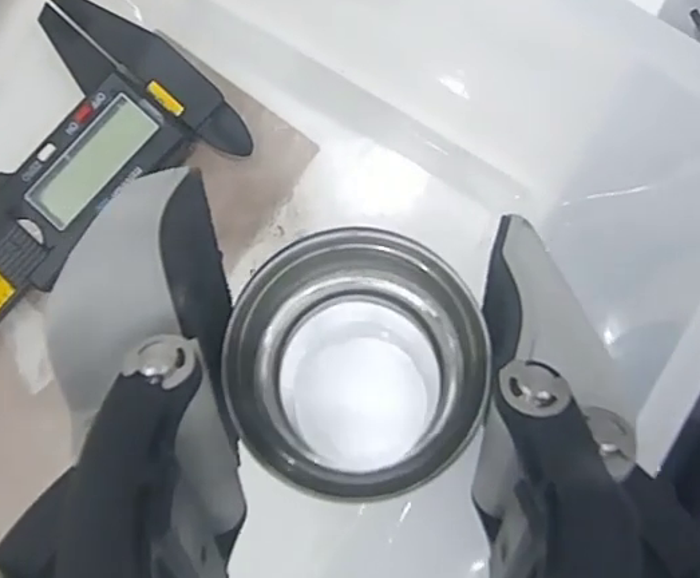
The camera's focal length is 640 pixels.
| measured depth of the brown sheet located at (272, 153) (mm) | 195 |
| sensor-to-spot at (39, 549) distance (mm) | 80 |
| Distance (the brown sheet located at (272, 153), the spot at (455, 166)) (mm) | 57 |
| real distance the spot at (414, 97) to the spot at (477, 118) (mm) | 21 |
| 3D distance between the spot at (12, 241) and the spot at (378, 464) (mm) | 127 |
| point-to-point distance the spot at (39, 549)–the spot at (50, 448) (mm) | 127 |
| farther object (the spot at (378, 464) | the spot at (414, 97)) | spot at (414, 97) |
| the spot at (50, 448) depth value (mm) | 195 |
